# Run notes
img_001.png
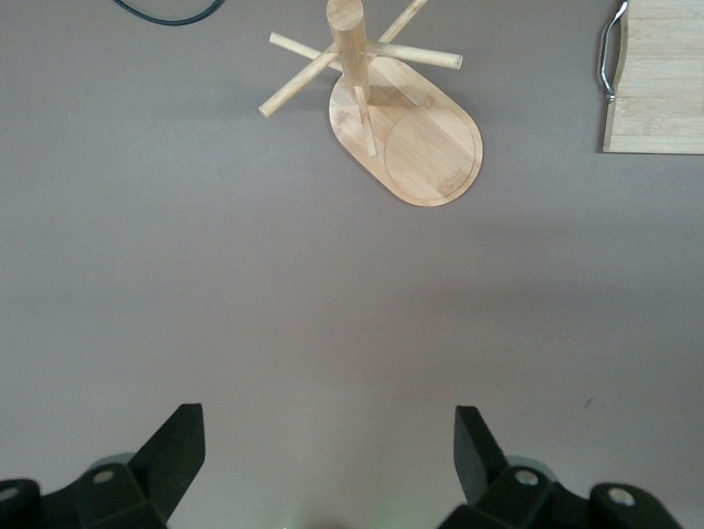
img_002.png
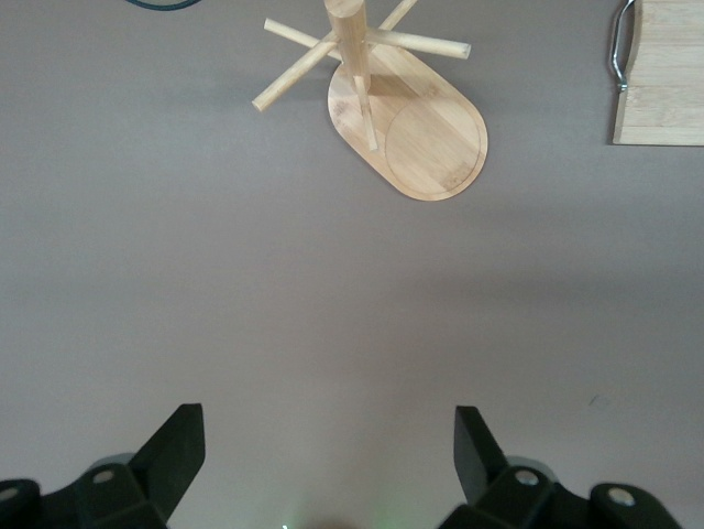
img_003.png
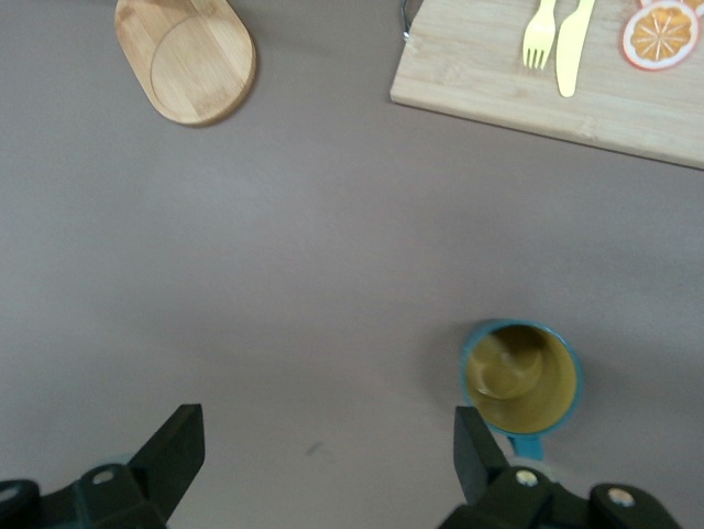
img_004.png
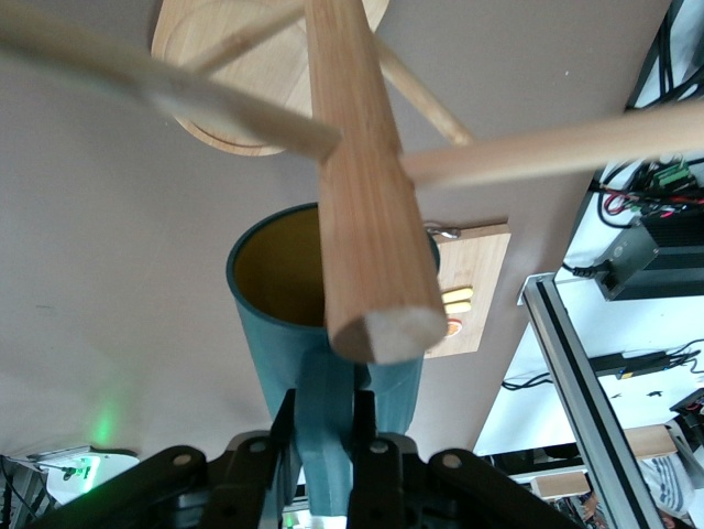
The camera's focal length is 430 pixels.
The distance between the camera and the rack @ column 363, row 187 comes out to 3.8 inches.
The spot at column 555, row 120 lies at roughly 15.9 inches from the camera.
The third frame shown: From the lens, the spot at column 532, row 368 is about 14.7 inches away.
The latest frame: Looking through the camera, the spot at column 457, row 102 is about 14.8 inches away.
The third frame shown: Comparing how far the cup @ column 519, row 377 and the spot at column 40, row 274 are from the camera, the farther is the spot at column 40, row 274.
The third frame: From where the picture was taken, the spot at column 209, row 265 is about 18.3 inches away.
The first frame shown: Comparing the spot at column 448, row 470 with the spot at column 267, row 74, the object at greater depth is the spot at column 448, row 470.
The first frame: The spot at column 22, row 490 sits 3.9 inches from the camera.
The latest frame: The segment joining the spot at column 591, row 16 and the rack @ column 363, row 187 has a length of 13.6 inches.
